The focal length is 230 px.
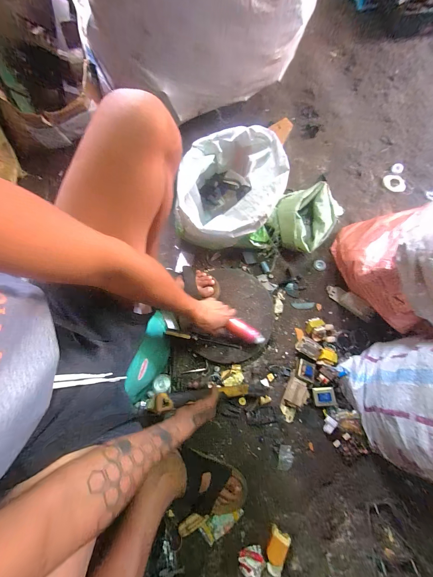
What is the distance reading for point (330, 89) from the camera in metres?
0.835

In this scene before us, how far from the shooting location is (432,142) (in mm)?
793

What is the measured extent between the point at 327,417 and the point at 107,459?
51.1cm

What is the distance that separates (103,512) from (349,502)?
1.896ft

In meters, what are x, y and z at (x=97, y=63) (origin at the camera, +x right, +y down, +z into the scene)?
(-0.344, -0.654, 0.672)

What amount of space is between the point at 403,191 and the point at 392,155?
139 mm

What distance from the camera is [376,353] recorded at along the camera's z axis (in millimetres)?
577

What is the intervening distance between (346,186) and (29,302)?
2.879 feet

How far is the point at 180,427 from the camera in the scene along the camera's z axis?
17.32 inches

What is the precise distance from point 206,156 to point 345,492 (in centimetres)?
86.8

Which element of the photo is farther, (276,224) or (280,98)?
(280,98)

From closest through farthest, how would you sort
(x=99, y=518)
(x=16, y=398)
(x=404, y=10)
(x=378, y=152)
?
1. (x=16, y=398)
2. (x=99, y=518)
3. (x=378, y=152)
4. (x=404, y=10)

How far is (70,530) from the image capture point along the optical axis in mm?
241

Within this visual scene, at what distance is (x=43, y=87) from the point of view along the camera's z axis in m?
0.718

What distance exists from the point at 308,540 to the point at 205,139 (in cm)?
95.5

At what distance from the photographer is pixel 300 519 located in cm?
53.9

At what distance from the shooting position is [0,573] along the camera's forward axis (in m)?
0.185

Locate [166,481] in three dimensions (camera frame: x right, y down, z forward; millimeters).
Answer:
(-101, 391, 467)

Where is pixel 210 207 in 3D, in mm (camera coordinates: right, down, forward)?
(-18, -255, 725)

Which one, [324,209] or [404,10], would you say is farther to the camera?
[404,10]

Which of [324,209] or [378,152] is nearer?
[324,209]

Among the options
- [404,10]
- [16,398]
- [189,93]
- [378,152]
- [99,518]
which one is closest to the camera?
[16,398]

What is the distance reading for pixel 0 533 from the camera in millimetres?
204
